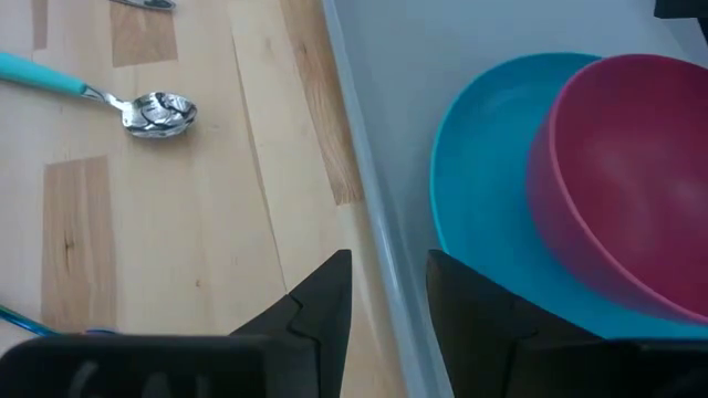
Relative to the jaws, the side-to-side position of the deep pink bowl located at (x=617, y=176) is 168 millimeters to the right.
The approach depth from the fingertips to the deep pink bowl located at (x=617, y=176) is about 139 millimeters.
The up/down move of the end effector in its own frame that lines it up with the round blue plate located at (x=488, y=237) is 51 millimeters down.
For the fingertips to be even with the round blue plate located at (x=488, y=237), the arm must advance 122 millimeters.
